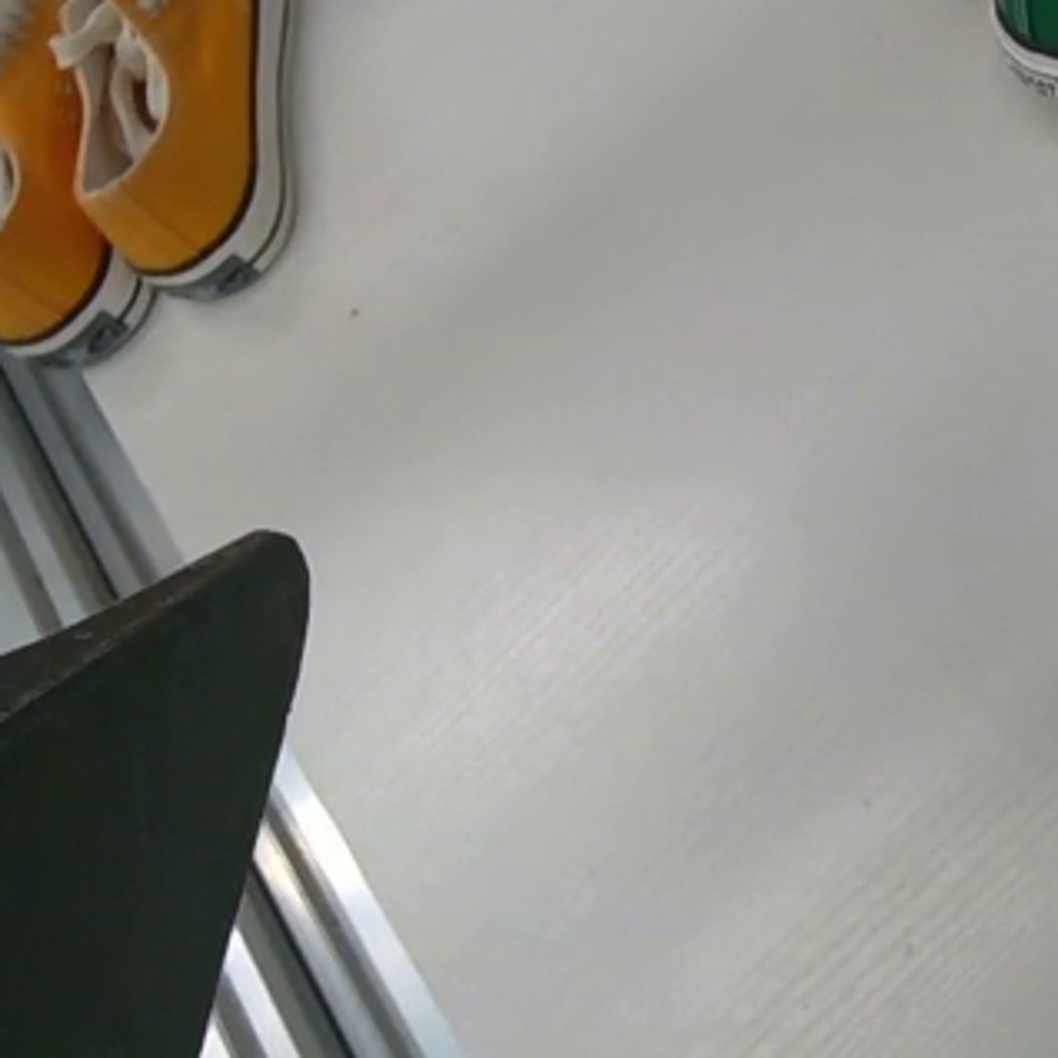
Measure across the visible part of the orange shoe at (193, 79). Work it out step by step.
True size ≈ 7.8 cm
Edges: (78, 81), (281, 78)
Apparent size = √((281 - 78)² + (81 - 78)²) = 203 px
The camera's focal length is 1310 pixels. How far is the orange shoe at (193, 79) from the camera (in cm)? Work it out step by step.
Distance from the camera = focal length · true size / apparent size = 1310 · 7.8 / 203 = 50.3 cm
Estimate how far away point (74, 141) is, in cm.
52.9
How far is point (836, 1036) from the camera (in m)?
0.329
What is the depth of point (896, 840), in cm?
34.6
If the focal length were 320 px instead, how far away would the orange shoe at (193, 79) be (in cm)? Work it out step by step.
Distance from the camera = focal length · true size / apparent size = 320 · 7.8 / 203 = 12.3 cm
